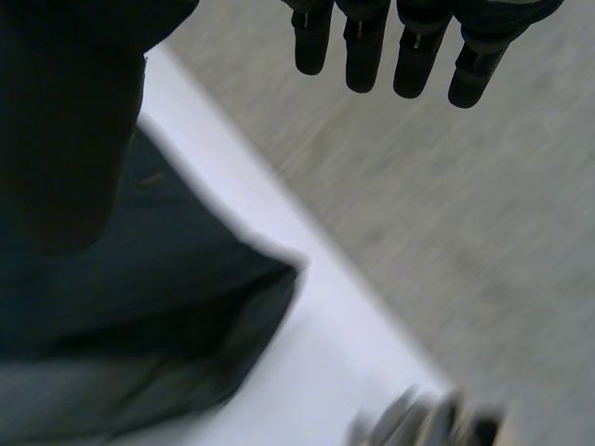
real distance point column 394, row 337 to point column 572, row 379 - 0.25 m.
point column 394, row 337 camera depth - 0.58 m.
depth of point column 279, row 408 - 0.31 m.
measured depth of point column 407, row 325 - 0.61 m.
